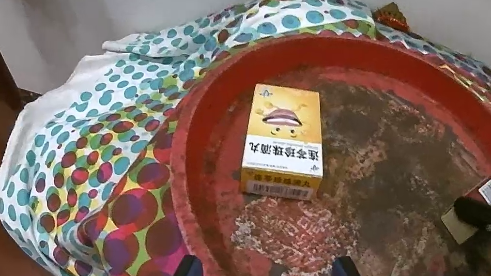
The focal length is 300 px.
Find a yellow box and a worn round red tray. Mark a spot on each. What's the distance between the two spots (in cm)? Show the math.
Yellow box: pixel (283, 145), depth ≈ 18.9 cm
Worn round red tray: pixel (409, 141), depth ≈ 24.9 cm
Offset across the image ≈ 12.2 cm
Depth offset = 24.9 − 18.9 = 6.0 cm
Total distance = √(offset across the image² + depth offset²) = √(12.2² + 6.0²) = 13.6 cm
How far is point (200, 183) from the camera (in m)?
0.196
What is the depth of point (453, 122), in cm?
27.5
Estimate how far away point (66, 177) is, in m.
0.311
